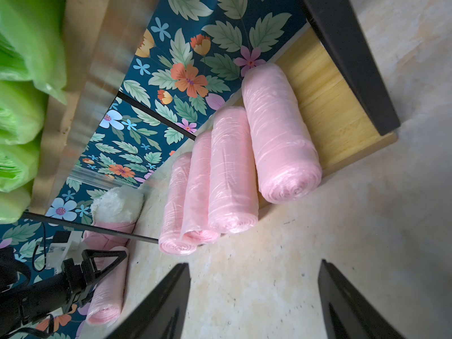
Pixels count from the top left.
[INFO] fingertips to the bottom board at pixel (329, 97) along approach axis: 130 mm
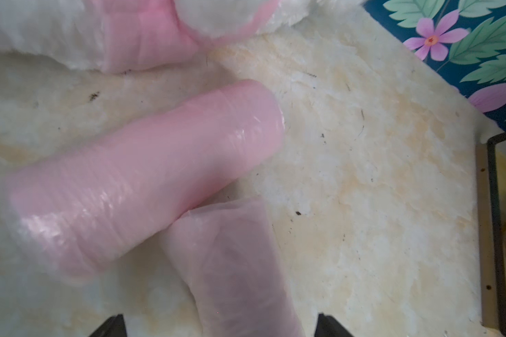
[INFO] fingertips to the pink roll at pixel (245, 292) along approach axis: 16 mm
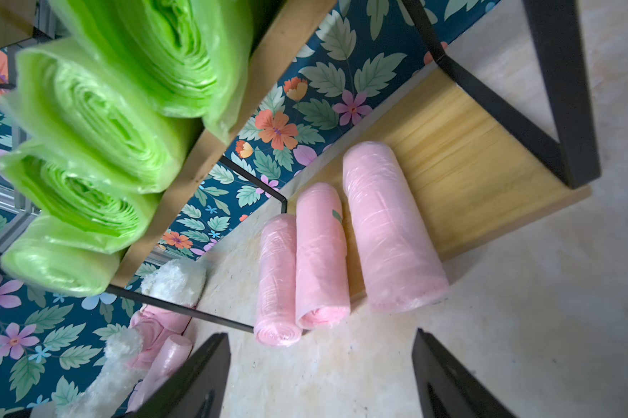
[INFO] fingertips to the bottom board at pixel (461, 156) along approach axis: 135 mm
